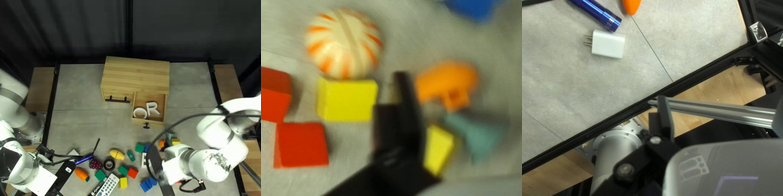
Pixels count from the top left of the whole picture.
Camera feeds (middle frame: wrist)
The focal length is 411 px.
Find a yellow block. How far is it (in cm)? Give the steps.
Pixel: (347, 100)
Opposite edges: (346, 122), (348, 80)
Apparent span = sqrt((348 - 346)^2 + (122 - 80)^2) = 42 px
Physical span: about 3.4 cm
Depth = focal length * physical span / apparent span = 411 * 3.4 / 42 = 33.3 cm
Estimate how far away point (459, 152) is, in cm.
41.2
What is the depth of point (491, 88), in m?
0.398
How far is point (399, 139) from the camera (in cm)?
11.4
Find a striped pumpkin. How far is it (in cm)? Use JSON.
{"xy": [344, 43], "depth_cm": 29.3}
